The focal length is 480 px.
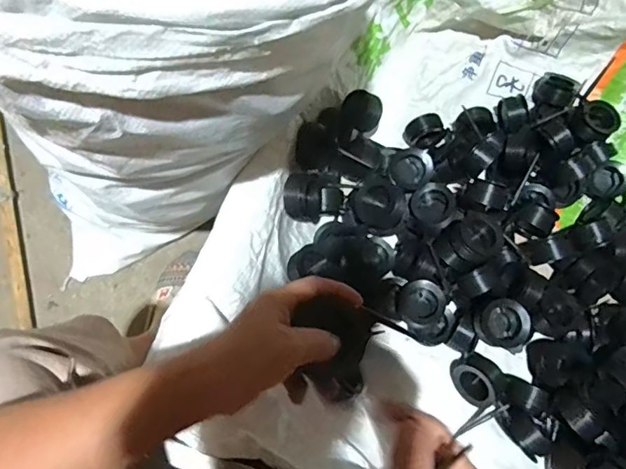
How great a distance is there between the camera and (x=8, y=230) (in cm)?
78.5

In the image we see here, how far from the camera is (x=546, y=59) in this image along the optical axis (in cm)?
78.2

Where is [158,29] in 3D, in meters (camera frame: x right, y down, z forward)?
(-0.082, -0.108, 0.253)

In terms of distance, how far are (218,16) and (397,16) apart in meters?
0.603

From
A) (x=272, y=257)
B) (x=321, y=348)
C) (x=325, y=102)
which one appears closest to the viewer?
(x=321, y=348)

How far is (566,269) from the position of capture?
0.657 m

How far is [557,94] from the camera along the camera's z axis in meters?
0.748

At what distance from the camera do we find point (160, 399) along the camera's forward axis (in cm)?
29.5

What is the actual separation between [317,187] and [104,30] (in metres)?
0.412

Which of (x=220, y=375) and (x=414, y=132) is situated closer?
(x=220, y=375)

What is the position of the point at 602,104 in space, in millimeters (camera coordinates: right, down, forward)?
(441, -198, 727)

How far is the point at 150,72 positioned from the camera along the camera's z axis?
272 mm

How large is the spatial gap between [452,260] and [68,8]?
0.528m

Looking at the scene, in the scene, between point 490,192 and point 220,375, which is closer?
point 220,375

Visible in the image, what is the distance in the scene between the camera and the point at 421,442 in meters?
0.316

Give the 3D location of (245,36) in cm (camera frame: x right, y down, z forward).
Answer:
(-3.8, -11.2, 27.0)

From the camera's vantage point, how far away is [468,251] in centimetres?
62.2

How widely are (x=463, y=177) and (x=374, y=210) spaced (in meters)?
0.155

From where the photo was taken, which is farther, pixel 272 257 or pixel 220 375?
pixel 272 257

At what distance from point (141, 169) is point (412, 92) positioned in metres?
0.522

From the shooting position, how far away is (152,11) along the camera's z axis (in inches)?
9.57

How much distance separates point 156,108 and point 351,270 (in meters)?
0.356

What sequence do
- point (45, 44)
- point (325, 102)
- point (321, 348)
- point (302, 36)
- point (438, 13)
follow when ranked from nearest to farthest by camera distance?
point (45, 44) → point (302, 36) → point (321, 348) → point (325, 102) → point (438, 13)
